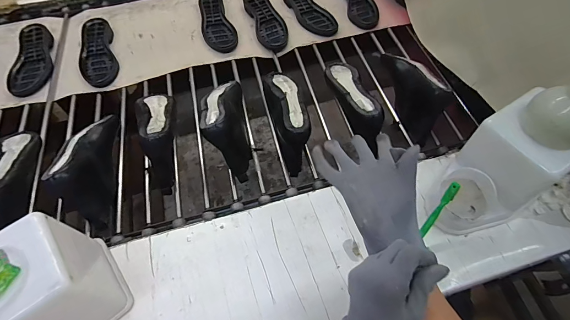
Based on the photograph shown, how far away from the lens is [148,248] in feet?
1.869

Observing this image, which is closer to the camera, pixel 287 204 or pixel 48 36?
pixel 287 204

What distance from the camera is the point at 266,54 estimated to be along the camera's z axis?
0.865 meters

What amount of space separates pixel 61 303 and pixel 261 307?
0.862 ft

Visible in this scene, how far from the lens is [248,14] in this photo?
37.31 inches

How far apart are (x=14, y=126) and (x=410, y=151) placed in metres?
0.888

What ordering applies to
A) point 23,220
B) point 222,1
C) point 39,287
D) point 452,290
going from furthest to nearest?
point 222,1, point 452,290, point 23,220, point 39,287

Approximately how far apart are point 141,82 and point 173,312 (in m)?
0.584

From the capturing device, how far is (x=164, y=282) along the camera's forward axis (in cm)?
54.2

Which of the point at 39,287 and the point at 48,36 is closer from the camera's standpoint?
the point at 39,287

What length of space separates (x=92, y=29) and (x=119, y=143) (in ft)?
1.366

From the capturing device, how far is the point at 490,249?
0.544 meters

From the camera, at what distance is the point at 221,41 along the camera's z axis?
0.884m

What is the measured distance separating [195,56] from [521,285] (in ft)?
4.558

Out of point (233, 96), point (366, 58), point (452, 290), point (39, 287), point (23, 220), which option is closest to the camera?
point (39, 287)

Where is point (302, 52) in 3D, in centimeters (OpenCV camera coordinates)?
(5.0, -30.0, 87.4)

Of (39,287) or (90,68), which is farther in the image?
(90,68)

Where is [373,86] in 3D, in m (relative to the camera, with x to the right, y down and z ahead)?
(0.229, -0.191, 0.804)

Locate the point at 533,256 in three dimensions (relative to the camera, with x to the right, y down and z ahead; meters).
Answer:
(0.425, 0.165, 0.533)

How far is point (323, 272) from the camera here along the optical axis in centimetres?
53.6

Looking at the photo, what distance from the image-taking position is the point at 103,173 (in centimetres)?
65.2

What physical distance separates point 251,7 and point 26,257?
811mm

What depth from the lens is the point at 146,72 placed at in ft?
2.796
